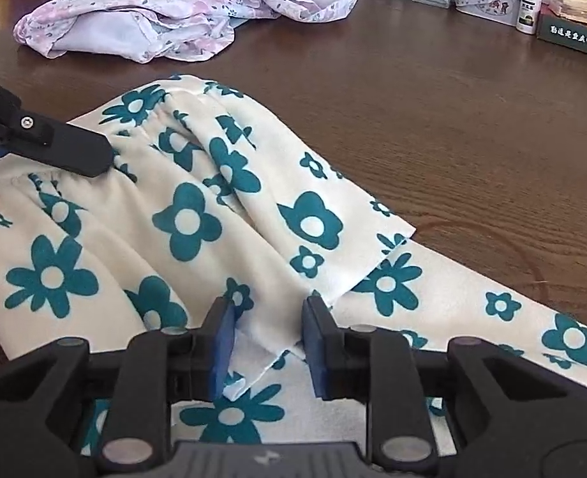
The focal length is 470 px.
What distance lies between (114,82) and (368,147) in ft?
0.694

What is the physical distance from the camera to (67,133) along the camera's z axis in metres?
0.171

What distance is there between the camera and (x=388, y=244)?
17.7cm

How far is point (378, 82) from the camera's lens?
14.29 inches

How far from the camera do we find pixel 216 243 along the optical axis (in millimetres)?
163

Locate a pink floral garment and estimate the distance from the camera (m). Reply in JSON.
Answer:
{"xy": [179, 16], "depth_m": 0.407}

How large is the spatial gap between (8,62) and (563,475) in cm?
51.4

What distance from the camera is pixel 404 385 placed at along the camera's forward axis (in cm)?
7.5

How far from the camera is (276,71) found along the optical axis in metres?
0.372

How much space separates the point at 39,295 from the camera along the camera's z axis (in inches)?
5.53

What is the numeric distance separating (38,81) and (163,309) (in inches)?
12.41

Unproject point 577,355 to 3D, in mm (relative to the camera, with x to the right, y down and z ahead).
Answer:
(107, 46, 153)

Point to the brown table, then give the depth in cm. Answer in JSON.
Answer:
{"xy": [492, 146], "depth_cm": 29.4}

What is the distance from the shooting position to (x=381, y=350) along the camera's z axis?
88mm

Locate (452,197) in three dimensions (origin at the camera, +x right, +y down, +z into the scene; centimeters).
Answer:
(8.7, -2.2, 24.8)

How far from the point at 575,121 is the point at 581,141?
1.54 inches

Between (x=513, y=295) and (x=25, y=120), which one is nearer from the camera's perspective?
(x=25, y=120)

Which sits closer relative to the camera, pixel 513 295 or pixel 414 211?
pixel 513 295

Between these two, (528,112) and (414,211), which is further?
(528,112)
